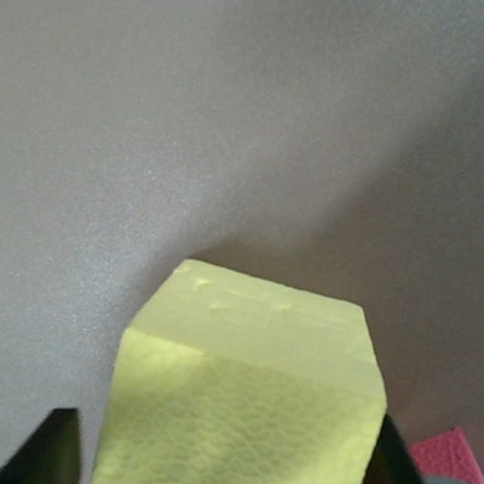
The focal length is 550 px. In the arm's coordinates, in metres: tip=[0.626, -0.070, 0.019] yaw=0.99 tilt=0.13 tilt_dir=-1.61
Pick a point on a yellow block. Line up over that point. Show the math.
Yellow block: pixel (236, 439)
Where the gripper would land: (221, 446)
Error right in the picture ≈ 0.011 m
Error up in the picture ≈ 0.024 m
Picture right, in the arm's axes = (cos(yaw), sin(yaw)) = (cos(0.99), sin(0.99)) = (0.549, 0.836)
Picture up, in the arm's axes = (-sin(yaw), cos(yaw)) = (-0.836, 0.549)
Move = error right × picture right + error up × picture up = 0.011 × (0.549, 0.836) + 0.024 × (-0.836, 0.549) = (-0.014, 0.022) m
Goal = tip + move = (0.626, -0.070) + (-0.014, 0.022) = (0.612, -0.048) m
Length of the move = √((-0.014)² + 0.022²) = 0.026 m
Lined up before the move (within 0.02 m)? 0.026 ≥ 0.02, so no
